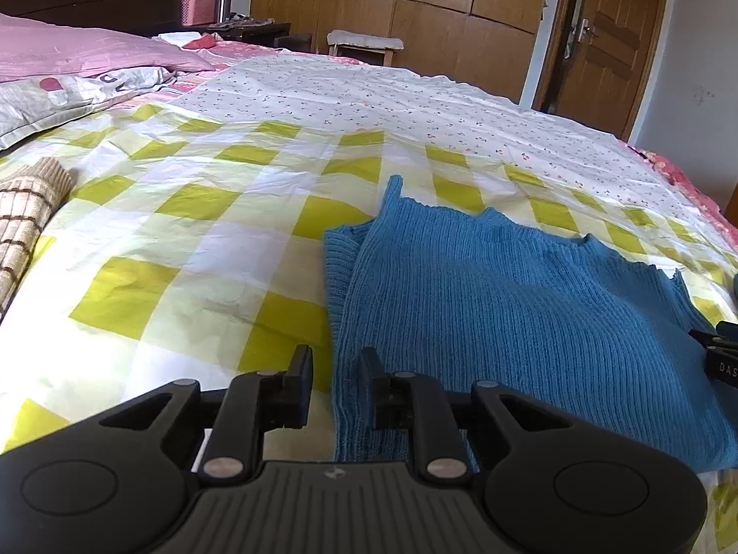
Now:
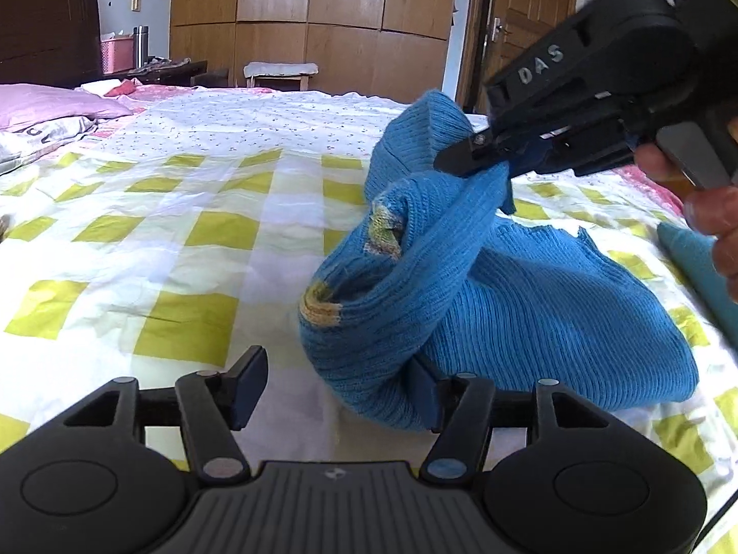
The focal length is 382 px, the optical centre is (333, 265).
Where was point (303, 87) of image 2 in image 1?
[387, 62]
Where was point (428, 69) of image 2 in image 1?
[513, 60]
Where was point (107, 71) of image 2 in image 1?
[186, 23]
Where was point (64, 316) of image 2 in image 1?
[149, 311]
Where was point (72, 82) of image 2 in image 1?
[149, 31]
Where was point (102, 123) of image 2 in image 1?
[181, 76]
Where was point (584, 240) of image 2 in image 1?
[679, 285]
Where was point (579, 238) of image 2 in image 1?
[674, 282]
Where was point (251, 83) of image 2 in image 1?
[333, 51]
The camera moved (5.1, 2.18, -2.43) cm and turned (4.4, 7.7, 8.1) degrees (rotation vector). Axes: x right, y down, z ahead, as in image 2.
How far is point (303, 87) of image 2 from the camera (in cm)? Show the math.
Match in image 1: (387, 62)
Lens distortion: too large to triangulate
Depth by eye: about 178.2 cm
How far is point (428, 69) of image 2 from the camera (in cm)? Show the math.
Match in image 1: (513, 60)
Lens distortion: too large to triangulate
Depth by eye: about 200.4 cm
